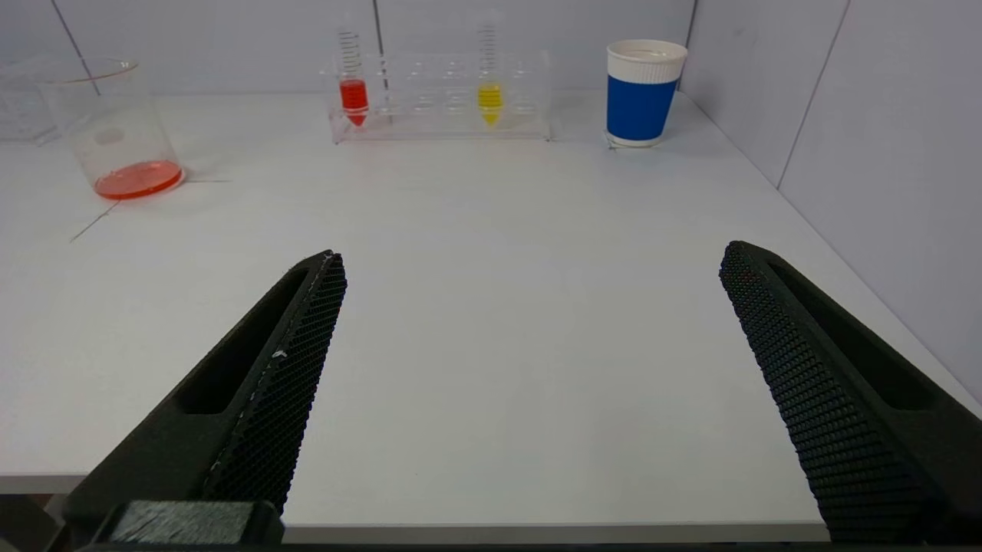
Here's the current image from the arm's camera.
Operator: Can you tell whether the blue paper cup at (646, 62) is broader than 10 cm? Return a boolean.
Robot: False
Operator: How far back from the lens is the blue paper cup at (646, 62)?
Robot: 457 mm
